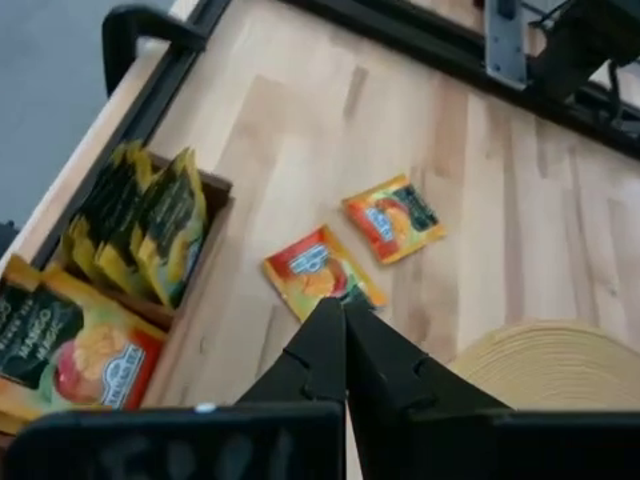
**Question:** Please report how much more distance separates the camera from the spot at pixel (32, 86) than from the spot at pixel (554, 398). (in m)
**Answer:** 0.894 m.

**Question:** Between the spot at pixel (276, 452) and the spot at pixel (431, 124), how much farther out is the latter? (in m)
**Answer:** 0.403 m.

**Question:** From the camera, how far is the spot at pixel (195, 187)? (in m)
**Answer:** 0.231 m.

**Question:** For this image, determine the depth of the spot at pixel (215, 300). (in m)
**Answer:** 0.287 m.

